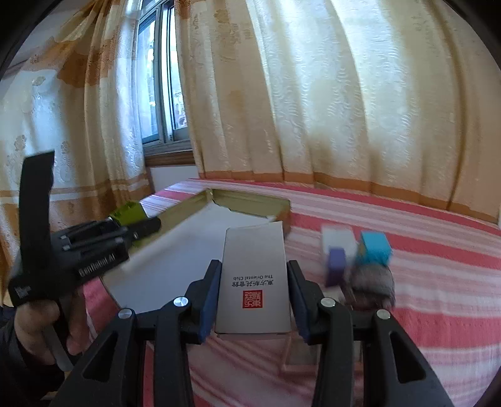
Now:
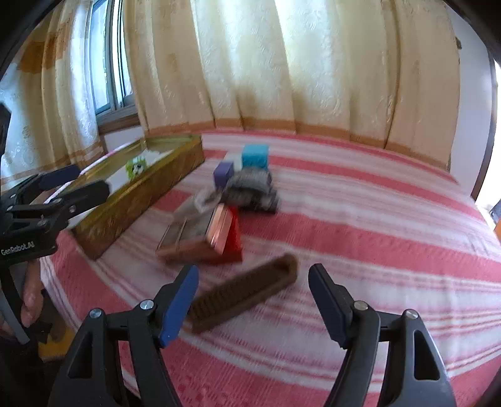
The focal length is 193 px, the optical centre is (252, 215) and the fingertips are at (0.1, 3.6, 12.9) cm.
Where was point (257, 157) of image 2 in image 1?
[382, 253]
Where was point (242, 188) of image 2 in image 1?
[372, 293]
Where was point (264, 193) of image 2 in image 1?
[389, 296]
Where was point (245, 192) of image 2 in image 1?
[371, 295]
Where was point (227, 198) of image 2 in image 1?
[354, 302]
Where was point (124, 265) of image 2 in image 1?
[224, 376]
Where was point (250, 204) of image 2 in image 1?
[374, 306]
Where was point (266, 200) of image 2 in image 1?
[388, 301]
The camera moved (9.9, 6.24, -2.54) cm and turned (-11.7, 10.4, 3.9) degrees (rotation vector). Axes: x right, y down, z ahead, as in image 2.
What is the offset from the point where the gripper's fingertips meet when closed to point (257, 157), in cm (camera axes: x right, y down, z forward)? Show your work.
Same point in image 1: (382, 253)
Lens distortion: too large to triangulate
Depth by eye ≈ 21.5 cm
Right of the camera ≈ 0.6 cm
Down from the camera ≈ -6.8 cm
Offset = (right, down, depth) − fingertips = (0.6, -6.8, 21.5) − (0.1, 3.6, 12.9) = (0.5, -10.4, 8.6) cm
Between the fingers? no
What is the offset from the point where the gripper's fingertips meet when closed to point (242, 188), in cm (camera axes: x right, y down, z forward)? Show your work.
Same point in image 1: (372, 293)
Lens distortion: too large to triangulate
Depth by eye ≈ 20.4 cm
Right of the camera = (x − centre x) × depth / focal length = (242 − 252) × 20.4 / 193 = -1.1 cm
Down from the camera = (y − centre y) × depth / focal length = (188 − 215) × 20.4 / 193 = -2.9 cm
Offset = (right, down, depth) − fingertips = (-1.1, -2.9, 20.4) − (0.1, 3.6, 12.9) = (-1.2, -6.5, 7.5) cm
Between the fingers? no
